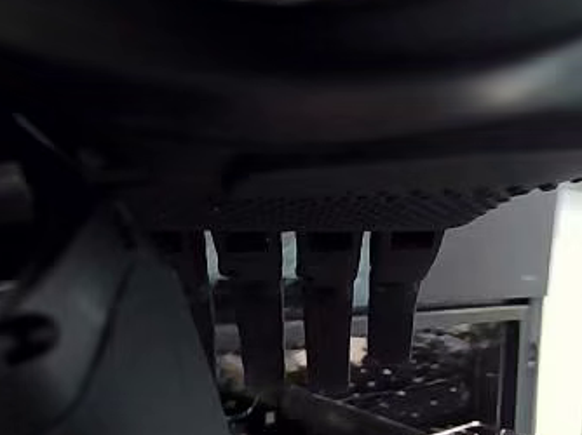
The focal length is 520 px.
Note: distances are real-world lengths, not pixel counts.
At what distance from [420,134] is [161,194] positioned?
0.033 meters

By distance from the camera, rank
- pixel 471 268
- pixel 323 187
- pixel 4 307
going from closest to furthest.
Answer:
1. pixel 4 307
2. pixel 323 187
3. pixel 471 268

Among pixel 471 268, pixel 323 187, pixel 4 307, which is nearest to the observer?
pixel 4 307

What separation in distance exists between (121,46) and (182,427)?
0.041 metres

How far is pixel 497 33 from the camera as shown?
2.03 inches

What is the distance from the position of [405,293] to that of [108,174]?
106 millimetres

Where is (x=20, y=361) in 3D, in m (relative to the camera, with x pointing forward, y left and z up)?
(0.047, 0.024, -0.013)

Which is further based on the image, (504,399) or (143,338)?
(504,399)

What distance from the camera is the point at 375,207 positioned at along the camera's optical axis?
0.273 ft

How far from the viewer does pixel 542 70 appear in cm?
5.5

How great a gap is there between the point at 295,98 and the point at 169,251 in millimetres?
66

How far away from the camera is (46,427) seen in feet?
0.159

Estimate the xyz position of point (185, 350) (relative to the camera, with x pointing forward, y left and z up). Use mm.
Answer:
(64, 13, -16)

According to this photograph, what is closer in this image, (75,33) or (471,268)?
(75,33)

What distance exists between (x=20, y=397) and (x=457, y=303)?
1.444 feet

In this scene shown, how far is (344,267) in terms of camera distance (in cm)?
14.6

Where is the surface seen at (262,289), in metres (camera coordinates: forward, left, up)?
(0.147, 0.008, -0.021)

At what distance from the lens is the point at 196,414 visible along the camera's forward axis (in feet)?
0.207

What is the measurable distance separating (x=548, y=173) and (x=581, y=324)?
0.580 m

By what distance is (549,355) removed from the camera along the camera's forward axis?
52.6cm

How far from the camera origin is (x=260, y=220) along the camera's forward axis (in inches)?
3.20

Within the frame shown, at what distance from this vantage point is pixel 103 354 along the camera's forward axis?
0.172 ft
